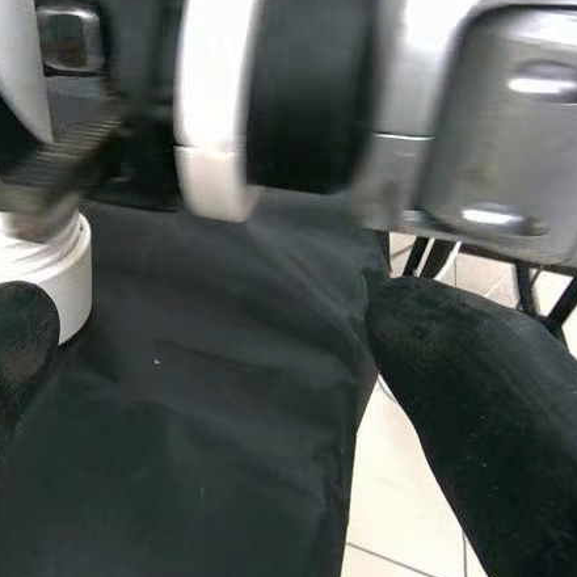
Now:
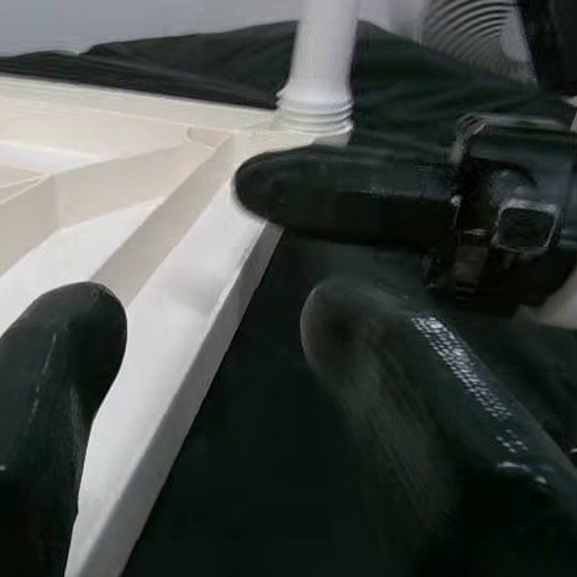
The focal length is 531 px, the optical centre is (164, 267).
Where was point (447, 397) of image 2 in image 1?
on the gripper
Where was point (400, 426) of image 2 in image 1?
on the gripper
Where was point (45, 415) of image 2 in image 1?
on the gripper
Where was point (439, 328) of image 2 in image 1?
on the gripper
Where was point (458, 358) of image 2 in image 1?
on the gripper
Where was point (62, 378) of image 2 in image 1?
on the gripper
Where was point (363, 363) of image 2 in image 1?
on the gripper
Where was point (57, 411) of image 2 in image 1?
on the gripper
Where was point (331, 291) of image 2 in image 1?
on the gripper
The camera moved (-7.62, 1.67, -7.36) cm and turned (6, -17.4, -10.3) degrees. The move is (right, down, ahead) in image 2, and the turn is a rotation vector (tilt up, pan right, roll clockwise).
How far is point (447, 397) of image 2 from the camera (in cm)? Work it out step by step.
Match in image 1: it moves with the camera, so can't triangulate
Depth ≈ 6.2 cm
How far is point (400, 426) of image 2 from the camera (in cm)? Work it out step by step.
Match in image 1: it moves with the camera, so can't triangulate
Depth ≈ 6.7 cm
